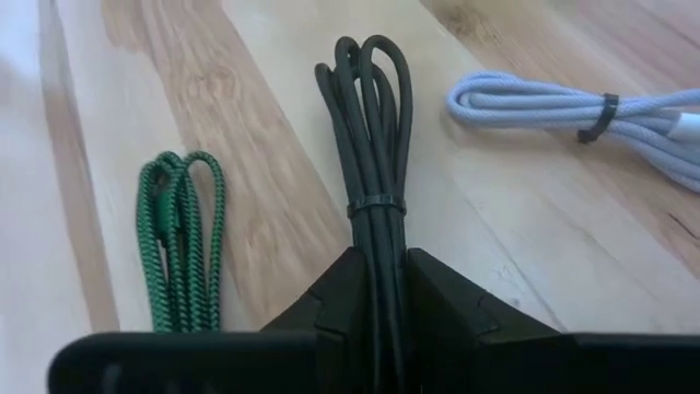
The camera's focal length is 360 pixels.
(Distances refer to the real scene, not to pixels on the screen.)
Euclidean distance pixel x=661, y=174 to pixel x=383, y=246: 10.9 cm
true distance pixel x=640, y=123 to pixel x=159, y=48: 22.2 cm
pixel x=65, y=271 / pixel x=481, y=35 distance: 20.7 cm
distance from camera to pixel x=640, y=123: 12.1 cm
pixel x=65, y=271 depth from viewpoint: 14.0 cm
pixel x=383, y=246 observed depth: 10.1 cm
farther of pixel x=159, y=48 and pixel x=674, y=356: Pixel x=159, y=48
